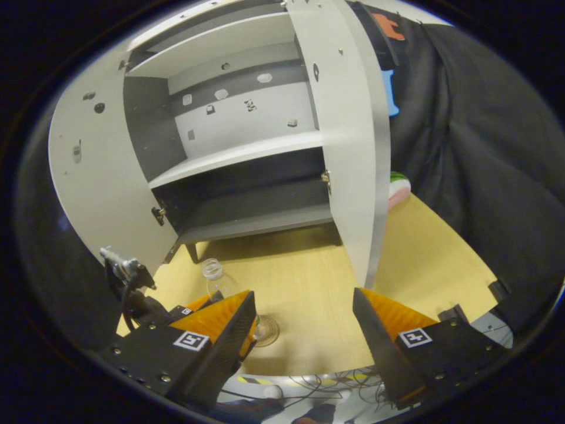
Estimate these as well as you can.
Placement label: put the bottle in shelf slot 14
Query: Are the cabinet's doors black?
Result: No, they are white.
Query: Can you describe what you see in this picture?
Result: Your two gripper fingers with orange pads reach over a light wooden table toward a white cabinet with open doors, with a clear bottle near the left finger and black fabric behind.
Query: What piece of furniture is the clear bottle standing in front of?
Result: The cabinet
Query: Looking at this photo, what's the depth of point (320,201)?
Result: About 55.1 cm
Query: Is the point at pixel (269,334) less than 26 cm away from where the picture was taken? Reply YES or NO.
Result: NO
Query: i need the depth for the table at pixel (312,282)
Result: About 45.5 cm
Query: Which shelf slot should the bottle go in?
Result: The bottle should go in shelf slot 14.
